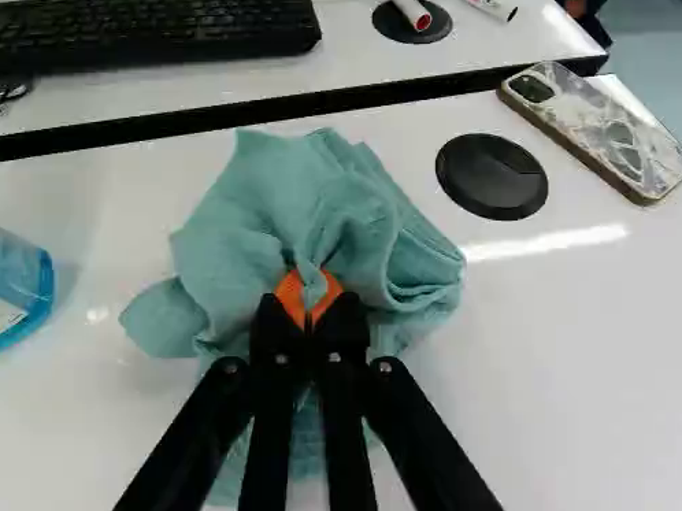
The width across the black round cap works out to 91 mm.
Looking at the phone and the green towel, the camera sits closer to the green towel.
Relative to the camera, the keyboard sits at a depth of 315 mm.
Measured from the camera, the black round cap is 269 mm away.
